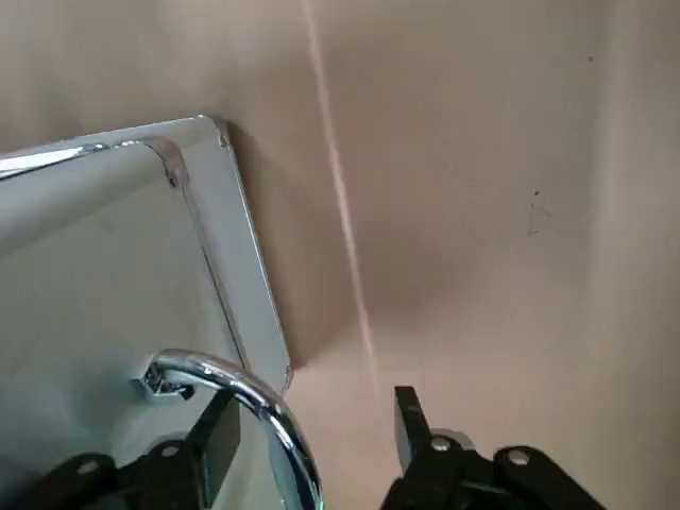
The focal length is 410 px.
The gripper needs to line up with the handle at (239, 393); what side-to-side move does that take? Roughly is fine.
Close to 3 cm to the left.
